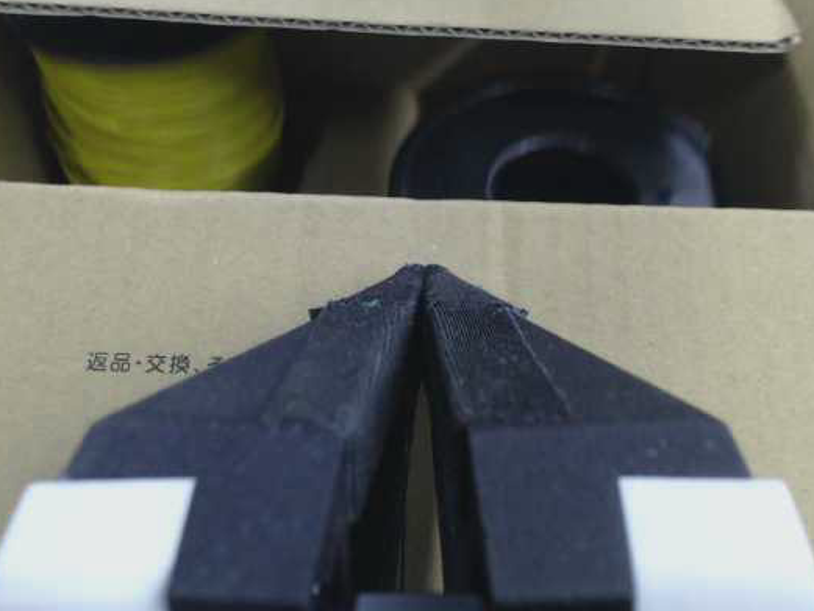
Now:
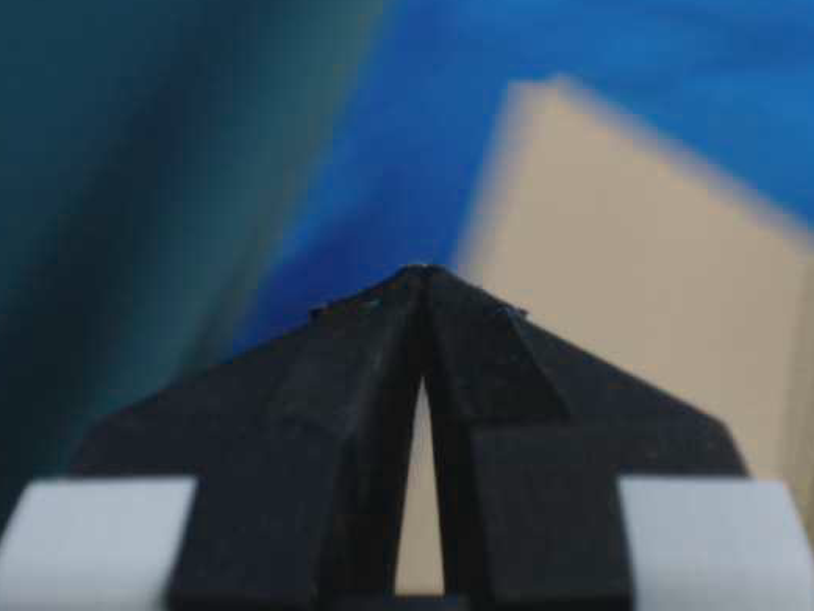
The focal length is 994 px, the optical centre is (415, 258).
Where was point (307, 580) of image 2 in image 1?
on the gripper
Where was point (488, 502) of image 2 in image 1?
on the gripper
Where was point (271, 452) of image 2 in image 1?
on the gripper
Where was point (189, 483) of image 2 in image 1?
on the gripper
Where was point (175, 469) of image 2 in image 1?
on the gripper
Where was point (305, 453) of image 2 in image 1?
on the gripper
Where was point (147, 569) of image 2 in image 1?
on the gripper
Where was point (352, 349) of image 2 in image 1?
on the gripper
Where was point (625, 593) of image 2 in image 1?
on the gripper
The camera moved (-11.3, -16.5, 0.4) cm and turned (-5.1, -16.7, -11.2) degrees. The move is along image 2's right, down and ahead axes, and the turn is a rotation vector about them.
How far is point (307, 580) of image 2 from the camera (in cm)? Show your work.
Match in image 1: it moves with the camera, so can't triangulate
Estimated depth ≈ 6.4 cm
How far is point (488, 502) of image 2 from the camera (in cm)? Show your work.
Match in image 1: it moves with the camera, so can't triangulate
Estimated depth ≈ 7.1 cm
